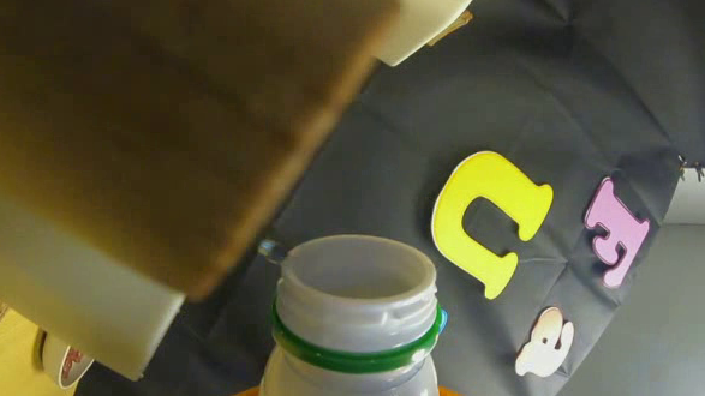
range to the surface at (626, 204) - 48.4 inches
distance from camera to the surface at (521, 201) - 39.8 inches
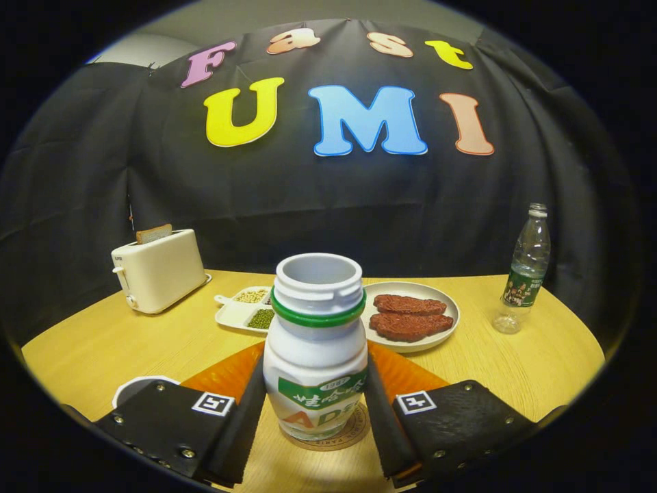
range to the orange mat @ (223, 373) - 3.5 inches
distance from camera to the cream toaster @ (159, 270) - 16.3 inches
